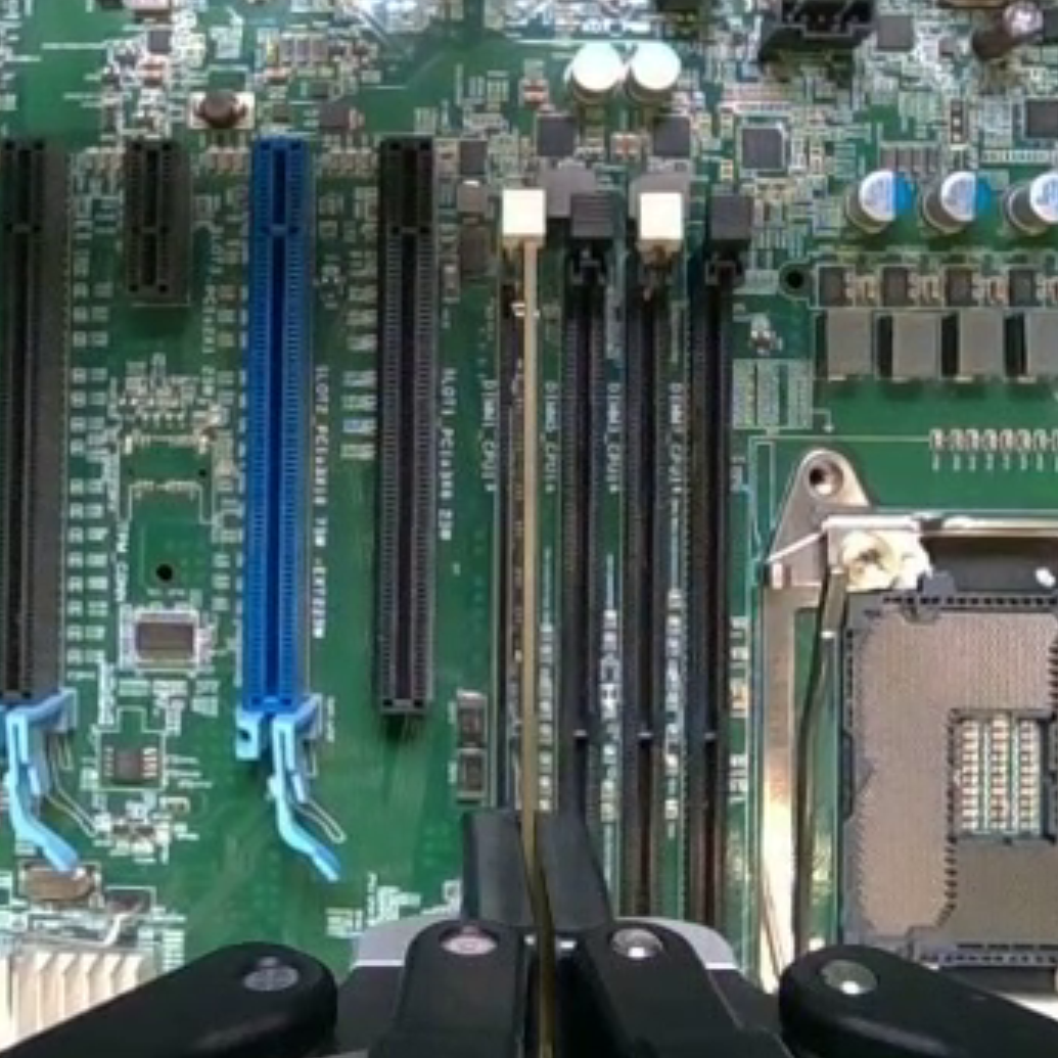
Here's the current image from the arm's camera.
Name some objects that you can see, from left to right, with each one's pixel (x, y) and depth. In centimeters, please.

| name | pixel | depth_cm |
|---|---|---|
| blue expansion slot | [277, 719] | 18.7 |
| black expansion slot | [406, 170] | 19.3 |
| black expansion slot | [578, 633] | 19.6 |
| black expansion slot | [648, 286] | 19.2 |
| black memory slot | [706, 679] | 19.5 |
| silver capacitor | [878, 197] | 19.0 |
| silver capacitor | [949, 203] | 19.0 |
| silver capacitor | [1016, 26] | 18.8 |

